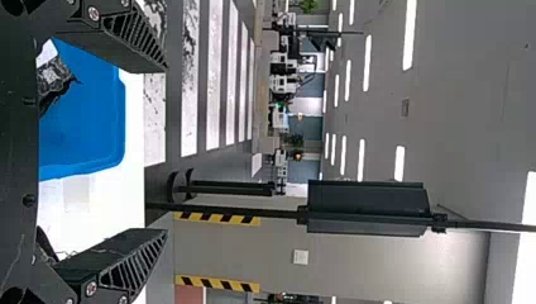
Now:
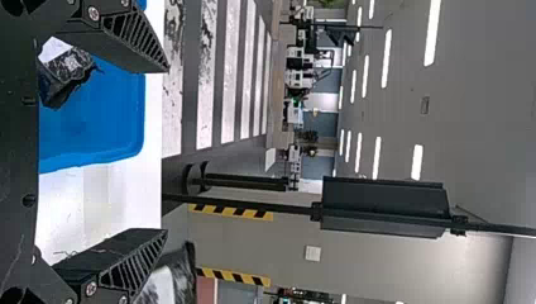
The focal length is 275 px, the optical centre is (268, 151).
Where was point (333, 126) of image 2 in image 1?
[318, 129]
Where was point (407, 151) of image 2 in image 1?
[390, 152]
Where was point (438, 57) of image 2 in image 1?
[416, 61]
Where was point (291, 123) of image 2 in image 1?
[276, 128]
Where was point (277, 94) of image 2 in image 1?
[262, 99]
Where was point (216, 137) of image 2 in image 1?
[201, 144]
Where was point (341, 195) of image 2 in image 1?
[326, 198]
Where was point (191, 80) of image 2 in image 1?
[174, 87]
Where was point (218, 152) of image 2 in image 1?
[203, 159]
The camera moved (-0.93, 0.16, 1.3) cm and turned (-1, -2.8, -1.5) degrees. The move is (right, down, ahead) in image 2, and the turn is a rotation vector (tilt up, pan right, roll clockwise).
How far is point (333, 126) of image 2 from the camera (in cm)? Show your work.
Match in image 1: (318, 129)
Lens distortion: small
Corrected for the turn = (318, 129) rotated by (1, 2.8, 1.5) degrees = (333, 125)
Shift in y = 125 − 126 = -1 px, too small to triangulate
Estimated depth ≈ 1105.0 cm
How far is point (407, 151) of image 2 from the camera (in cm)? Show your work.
Match in image 1: (390, 152)
Lens distortion: small
Corrected for the turn = (390, 152) rotated by (1, 2.8, 1.5) degrees = (406, 151)
Shift in x = 406 − 407 = -1 px, too small to triangulate
Estimated depth ≈ 454.3 cm
